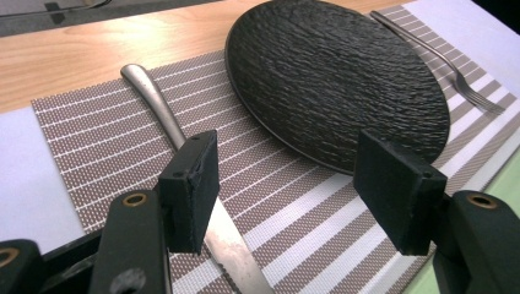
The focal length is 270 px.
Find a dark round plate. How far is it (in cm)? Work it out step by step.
Pixel: (329, 77)
Endpoints: (232, 27), (443, 147)
Apparent size = sqrt((443 - 232)^2 + (147 - 27)^2) = 243 px
Real size ≈ 20.3 cm
Distance from the camera = focal length * real size / apparent size = 270 * 20.3 / 243 = 22.6 cm
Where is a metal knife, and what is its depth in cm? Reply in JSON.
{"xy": [232, 254], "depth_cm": 15.9}
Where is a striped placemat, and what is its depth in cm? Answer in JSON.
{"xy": [320, 245], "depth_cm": 17.4}
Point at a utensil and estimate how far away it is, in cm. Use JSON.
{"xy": [474, 97], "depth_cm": 30.1}
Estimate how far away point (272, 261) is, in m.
0.162
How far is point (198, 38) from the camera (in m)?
0.268
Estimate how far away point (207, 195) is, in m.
0.090
